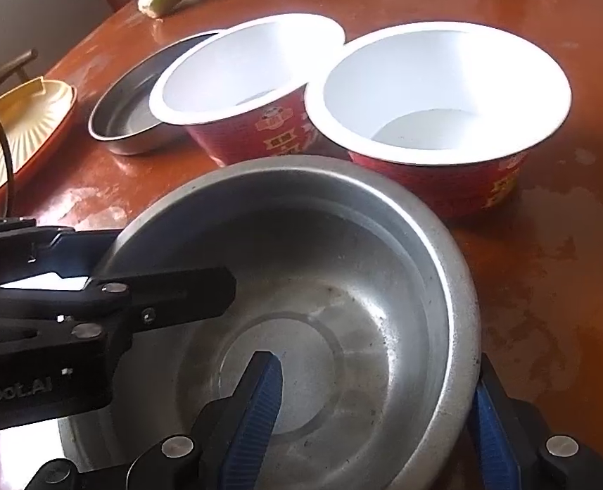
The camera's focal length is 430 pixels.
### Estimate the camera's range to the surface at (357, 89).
195 millimetres, roughly.

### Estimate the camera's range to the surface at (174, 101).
225 millimetres, roughly.

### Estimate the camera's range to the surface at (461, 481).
120 millimetres, roughly.

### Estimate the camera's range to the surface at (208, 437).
85 millimetres, roughly.

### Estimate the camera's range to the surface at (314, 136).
224 millimetres, roughly.

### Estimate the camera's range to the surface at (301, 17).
232 millimetres, roughly.

